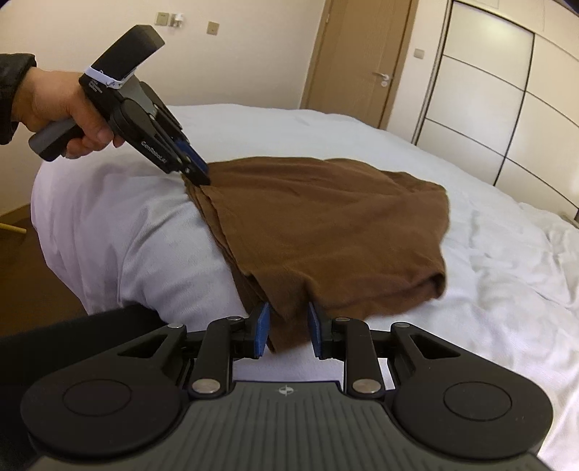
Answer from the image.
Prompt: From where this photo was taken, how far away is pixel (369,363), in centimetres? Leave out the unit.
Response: 6.7

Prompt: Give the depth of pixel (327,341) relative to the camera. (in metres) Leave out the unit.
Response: 0.090

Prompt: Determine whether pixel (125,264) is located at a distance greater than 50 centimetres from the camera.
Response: no

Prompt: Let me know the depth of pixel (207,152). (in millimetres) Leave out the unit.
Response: 407

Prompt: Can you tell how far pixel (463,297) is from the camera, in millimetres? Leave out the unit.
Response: 219

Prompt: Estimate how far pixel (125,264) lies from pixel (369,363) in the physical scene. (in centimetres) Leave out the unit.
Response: 22.7

